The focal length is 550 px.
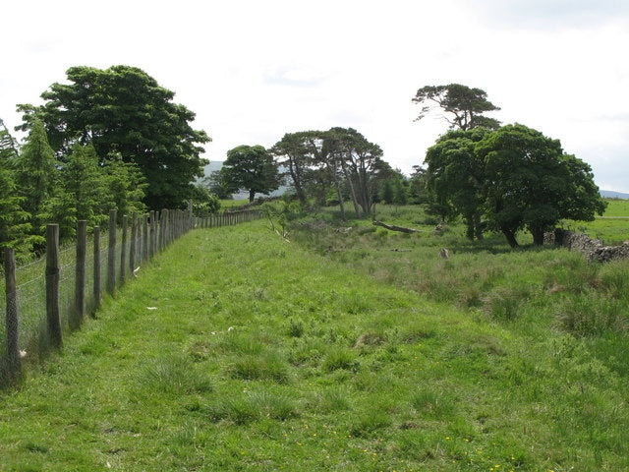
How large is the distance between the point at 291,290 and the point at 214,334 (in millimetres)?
4749

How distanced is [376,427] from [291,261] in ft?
44.3

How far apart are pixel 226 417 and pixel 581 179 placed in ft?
93.1

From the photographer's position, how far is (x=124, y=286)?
13.1 metres

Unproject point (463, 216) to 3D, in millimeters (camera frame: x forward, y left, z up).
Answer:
(34906, -9506, 1224)

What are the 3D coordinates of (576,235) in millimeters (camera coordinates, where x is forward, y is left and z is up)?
(24703, -11834, 22)

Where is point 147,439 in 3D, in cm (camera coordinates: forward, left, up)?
(591, 180, -220)

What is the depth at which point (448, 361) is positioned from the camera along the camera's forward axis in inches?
346

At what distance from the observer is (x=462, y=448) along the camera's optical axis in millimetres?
5879

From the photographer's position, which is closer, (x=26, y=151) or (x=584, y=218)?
(x=26, y=151)

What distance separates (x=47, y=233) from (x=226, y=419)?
3920 millimetres

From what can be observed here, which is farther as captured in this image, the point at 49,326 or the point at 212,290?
the point at 212,290

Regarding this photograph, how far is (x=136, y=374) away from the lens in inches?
301

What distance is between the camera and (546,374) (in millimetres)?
8164

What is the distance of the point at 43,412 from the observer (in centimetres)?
638

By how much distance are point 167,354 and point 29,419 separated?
2549 millimetres

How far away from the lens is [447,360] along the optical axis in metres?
8.86

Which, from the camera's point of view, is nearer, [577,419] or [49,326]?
[577,419]

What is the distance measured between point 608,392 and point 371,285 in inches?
324

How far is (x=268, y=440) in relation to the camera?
6.02m

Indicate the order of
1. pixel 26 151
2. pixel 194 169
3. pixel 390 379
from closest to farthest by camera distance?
1. pixel 390 379
2. pixel 26 151
3. pixel 194 169

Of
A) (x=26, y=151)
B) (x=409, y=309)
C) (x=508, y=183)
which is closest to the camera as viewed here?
(x=409, y=309)

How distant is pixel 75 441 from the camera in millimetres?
5738
